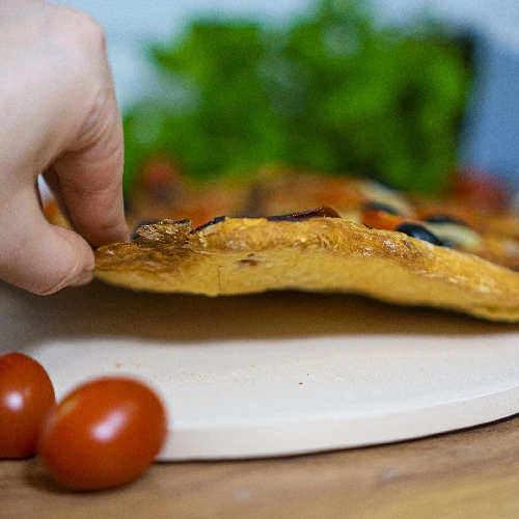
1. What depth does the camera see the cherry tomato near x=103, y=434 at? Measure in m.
0.229 m.
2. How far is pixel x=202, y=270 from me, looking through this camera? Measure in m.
0.281 m.
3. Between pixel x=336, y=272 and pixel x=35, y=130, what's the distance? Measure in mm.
104 mm.
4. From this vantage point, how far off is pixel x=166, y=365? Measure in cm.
28.0 cm.
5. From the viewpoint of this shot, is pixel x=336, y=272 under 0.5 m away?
Yep.
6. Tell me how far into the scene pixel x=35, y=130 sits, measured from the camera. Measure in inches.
8.6 in.
